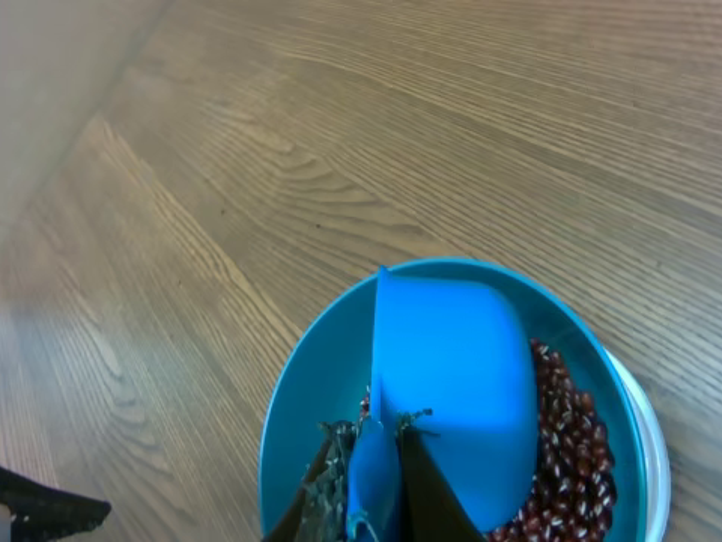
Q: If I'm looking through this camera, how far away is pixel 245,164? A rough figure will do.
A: 0.51 meters.
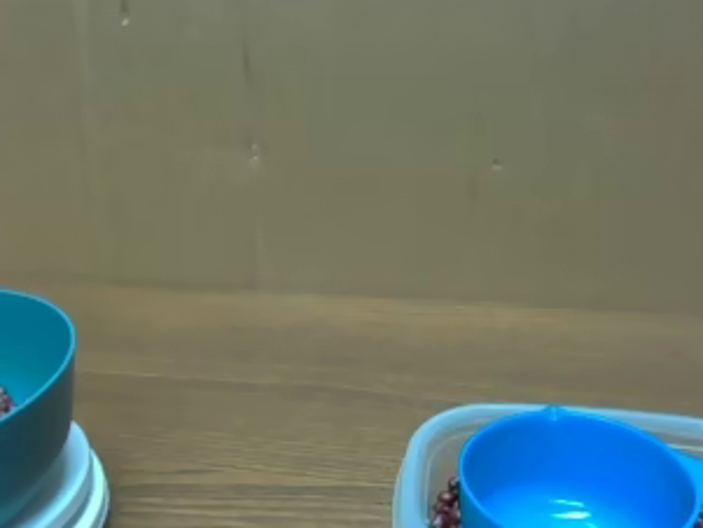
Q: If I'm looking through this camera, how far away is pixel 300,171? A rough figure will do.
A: 0.62 meters.
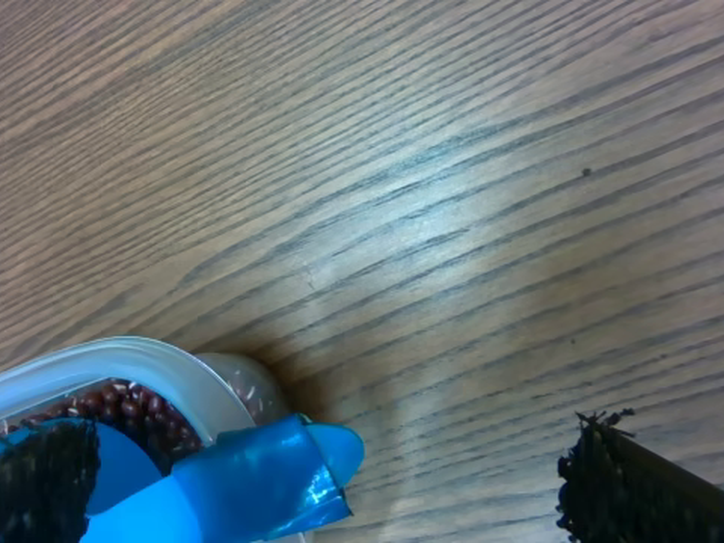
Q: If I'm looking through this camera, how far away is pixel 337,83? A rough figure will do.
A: 0.19 meters.
